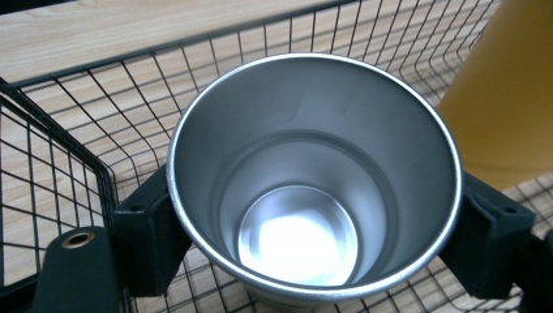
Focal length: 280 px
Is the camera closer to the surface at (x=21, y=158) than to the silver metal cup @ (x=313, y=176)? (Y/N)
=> N
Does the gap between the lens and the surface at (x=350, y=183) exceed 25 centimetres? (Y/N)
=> N
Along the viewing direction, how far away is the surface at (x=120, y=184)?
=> The depth is 17 centimetres.
